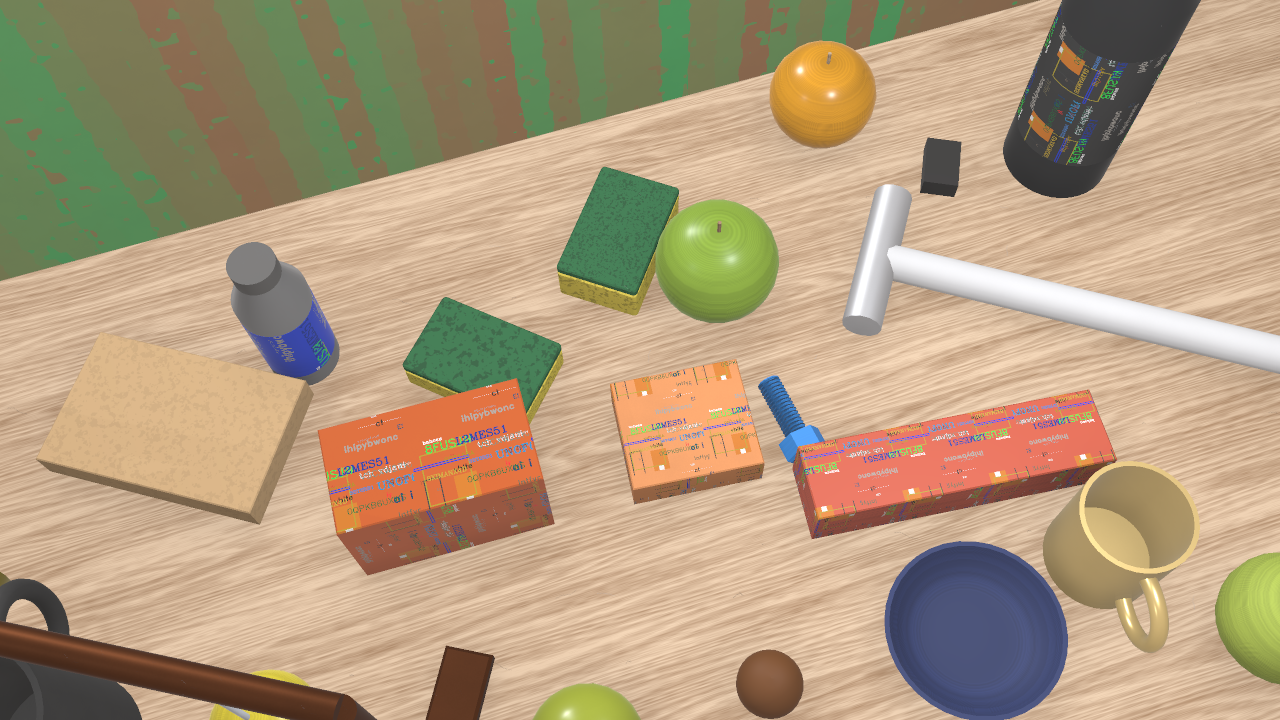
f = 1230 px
Operator: Find the distance between the box seen at [435, 477] and the camera. Measure in m.
Robot: The box seen at [435, 477] sits about 0.723 m away.
Operator: camera distance: the surface at [519, 500] less than the surface at [673, 328]?
Robot: yes
Operator: the camera and the mug seen at [1132, 533] more than 2 m apart?
Robot: no
Operator: What's the as-the-crow-flies distance from the box seen at [435, 477] to the surface at [246, 471] (m)?
Robot: Close to 0.150 m.
Operator: Work out how far the sponge seen at [617, 240] is from the camera's viewpoint. Measure in m.
Robot: Approximately 0.849 m.
Operator: i need the depth for the surface at [63, 401]
Measure in m.
Robot: About 0.842 m.
Operator: If I'm looking through this camera, how far away is the surface at [246, 471] (m)?
Robot: Depth: 0.792 m.
